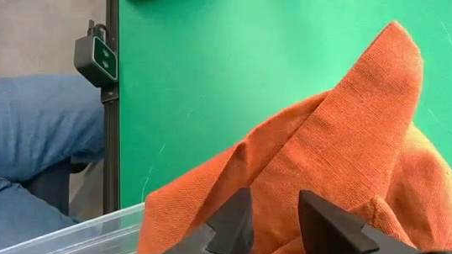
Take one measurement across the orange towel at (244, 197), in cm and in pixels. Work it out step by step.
True size: about 12.5 cm
Opposite edges: (141, 232), (425, 138)
Size in pixels = sqrt((425 - 141)^2 + (232 - 138)^2) = 299 px
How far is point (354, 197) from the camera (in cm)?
9.7
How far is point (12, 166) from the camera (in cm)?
70.6
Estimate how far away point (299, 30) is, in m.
0.356
